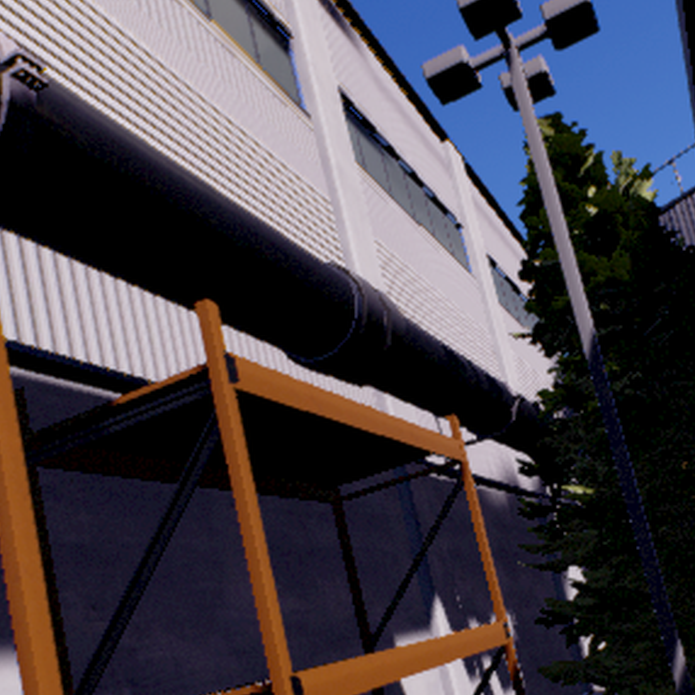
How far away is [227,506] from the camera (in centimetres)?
817

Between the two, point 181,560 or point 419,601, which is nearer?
point 181,560

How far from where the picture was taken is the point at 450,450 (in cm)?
886

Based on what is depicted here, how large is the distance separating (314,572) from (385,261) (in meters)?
7.46

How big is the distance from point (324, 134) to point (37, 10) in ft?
19.3

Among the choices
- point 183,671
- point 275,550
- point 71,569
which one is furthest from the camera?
point 275,550

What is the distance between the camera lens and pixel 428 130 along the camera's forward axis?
21.7 meters

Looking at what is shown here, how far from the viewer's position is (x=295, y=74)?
14.7 metres

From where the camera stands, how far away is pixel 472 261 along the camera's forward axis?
69.6 ft

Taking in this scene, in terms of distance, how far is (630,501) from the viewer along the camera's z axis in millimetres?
9228

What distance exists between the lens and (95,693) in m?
5.89

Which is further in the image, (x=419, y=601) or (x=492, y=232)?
(x=492, y=232)

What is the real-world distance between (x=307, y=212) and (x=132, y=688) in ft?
26.8

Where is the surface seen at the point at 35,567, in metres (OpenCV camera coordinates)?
(-1.35, 1.00, 3.60)

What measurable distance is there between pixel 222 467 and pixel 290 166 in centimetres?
613

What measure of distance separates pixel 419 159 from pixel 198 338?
1221 centimetres

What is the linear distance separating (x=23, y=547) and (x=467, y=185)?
20.5m

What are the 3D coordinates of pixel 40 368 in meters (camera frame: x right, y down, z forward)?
(-2.34, 0.25, 6.74)

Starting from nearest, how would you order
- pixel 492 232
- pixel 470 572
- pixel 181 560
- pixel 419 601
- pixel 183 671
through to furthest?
pixel 183 671 < pixel 181 560 < pixel 419 601 < pixel 470 572 < pixel 492 232

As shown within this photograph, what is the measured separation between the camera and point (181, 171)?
22.1ft

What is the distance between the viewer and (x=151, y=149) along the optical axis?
6.53m

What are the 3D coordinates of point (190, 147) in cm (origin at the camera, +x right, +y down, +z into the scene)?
(-172, -222, 1041)

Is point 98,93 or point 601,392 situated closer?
point 98,93
